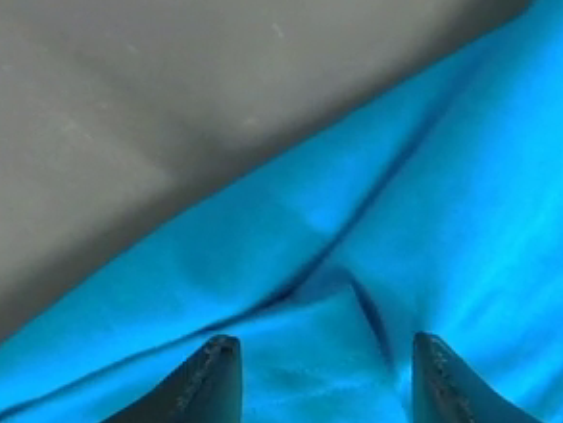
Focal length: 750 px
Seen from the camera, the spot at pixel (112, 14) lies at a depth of 13 centimeters.
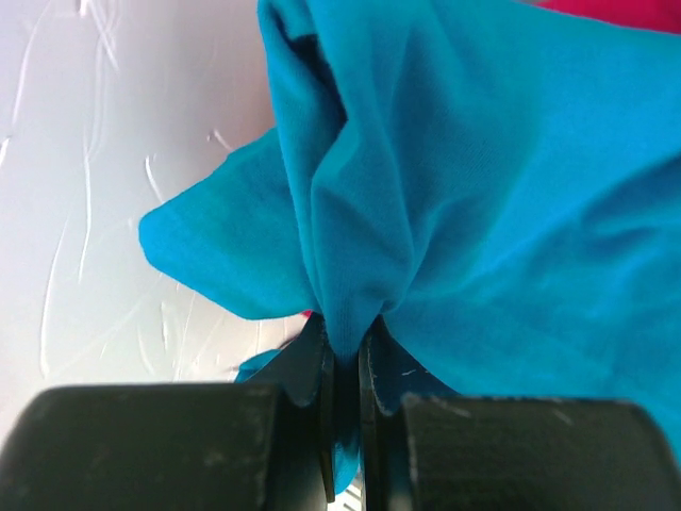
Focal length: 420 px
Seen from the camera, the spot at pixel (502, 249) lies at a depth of 17 centimeters.
